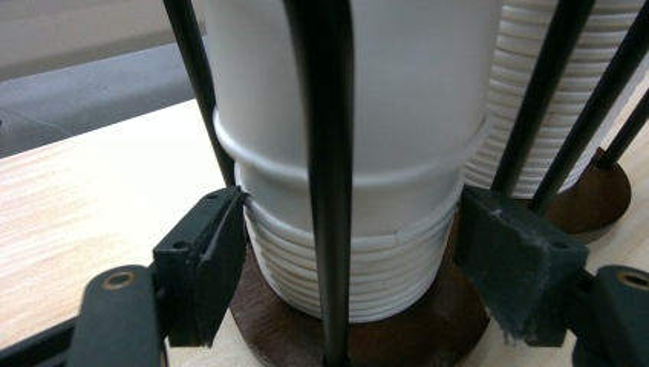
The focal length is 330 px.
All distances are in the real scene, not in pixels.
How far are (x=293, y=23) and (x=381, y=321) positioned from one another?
103mm

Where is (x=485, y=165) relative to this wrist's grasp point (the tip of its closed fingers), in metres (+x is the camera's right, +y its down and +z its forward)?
(0.061, -0.015, 0.031)

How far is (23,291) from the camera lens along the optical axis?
0.454ft

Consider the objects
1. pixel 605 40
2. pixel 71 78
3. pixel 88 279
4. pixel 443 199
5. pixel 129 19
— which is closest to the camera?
pixel 443 199

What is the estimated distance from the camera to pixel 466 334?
109 millimetres

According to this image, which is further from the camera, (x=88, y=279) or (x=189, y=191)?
(x=189, y=191)

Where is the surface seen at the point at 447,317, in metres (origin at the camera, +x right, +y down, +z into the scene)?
(0.042, 0.045, 0.113)

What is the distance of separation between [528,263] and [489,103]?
0.09 metres

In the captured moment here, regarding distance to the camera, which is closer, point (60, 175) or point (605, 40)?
point (605, 40)

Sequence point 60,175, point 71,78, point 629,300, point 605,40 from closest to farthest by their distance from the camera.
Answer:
1. point 629,300
2. point 605,40
3. point 60,175
4. point 71,78

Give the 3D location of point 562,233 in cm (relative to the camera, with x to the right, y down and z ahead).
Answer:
(4.9, 1.0, 6.7)

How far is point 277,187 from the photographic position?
2.75 inches

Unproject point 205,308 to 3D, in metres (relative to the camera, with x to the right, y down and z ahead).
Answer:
(-0.025, 0.026, 0.069)

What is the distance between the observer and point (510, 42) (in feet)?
0.38

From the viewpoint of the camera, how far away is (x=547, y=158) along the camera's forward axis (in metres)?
0.14

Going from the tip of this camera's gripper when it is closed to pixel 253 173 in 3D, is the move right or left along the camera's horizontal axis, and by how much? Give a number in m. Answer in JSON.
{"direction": "left", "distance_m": 0.025}

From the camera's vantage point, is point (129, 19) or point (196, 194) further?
point (129, 19)

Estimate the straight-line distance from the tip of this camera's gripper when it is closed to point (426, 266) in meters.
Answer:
0.03

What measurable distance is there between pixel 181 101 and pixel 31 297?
4.855 feet

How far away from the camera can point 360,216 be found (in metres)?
0.07

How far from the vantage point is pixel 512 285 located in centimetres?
7.1

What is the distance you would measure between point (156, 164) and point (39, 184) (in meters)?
0.07

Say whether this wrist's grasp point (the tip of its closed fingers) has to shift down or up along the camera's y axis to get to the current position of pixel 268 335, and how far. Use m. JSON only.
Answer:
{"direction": "down", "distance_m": 0.043}

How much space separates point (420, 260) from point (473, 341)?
45 mm

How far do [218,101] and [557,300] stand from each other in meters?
0.08

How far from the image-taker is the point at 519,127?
8.8cm

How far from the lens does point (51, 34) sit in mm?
1024
